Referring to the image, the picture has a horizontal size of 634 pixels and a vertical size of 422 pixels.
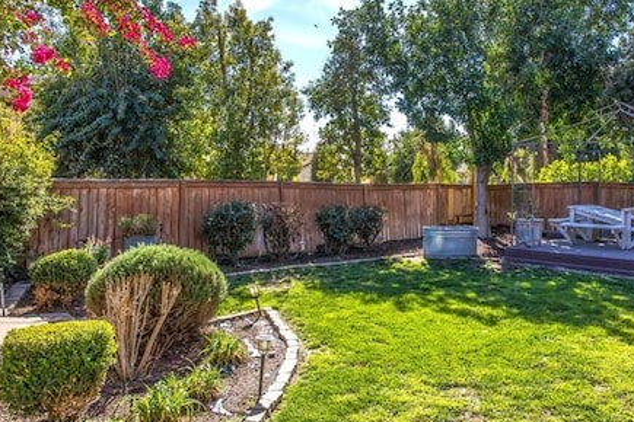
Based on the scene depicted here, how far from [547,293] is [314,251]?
5.19 m

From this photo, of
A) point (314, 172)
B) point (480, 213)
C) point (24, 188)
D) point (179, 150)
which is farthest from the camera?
point (314, 172)

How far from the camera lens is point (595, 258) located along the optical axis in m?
8.77

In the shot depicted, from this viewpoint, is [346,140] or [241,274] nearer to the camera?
[241,274]

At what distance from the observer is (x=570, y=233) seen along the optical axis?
11.4m

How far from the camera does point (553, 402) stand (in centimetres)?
351

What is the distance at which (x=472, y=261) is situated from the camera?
390 inches

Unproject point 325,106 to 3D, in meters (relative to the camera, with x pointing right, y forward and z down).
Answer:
(0.30, 16.98, -3.32)

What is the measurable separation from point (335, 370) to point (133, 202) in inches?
235

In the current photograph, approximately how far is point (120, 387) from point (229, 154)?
13114 mm

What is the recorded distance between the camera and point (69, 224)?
834 cm

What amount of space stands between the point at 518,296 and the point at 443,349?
2.60 meters

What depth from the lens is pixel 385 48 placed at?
41.5 ft

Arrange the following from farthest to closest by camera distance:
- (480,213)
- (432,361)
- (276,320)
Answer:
1. (480,213)
2. (276,320)
3. (432,361)

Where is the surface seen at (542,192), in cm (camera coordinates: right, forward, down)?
(603, 1375, -49)

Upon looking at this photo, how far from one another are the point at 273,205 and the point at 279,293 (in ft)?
11.1

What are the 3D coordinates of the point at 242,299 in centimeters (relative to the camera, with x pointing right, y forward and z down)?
(-91, 686, 110)

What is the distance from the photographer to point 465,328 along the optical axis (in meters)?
5.31

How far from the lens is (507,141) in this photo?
11.8 m

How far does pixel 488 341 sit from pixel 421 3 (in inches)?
391

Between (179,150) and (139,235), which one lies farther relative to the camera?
(179,150)

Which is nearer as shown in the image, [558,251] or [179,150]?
[558,251]

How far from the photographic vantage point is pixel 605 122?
33.0ft
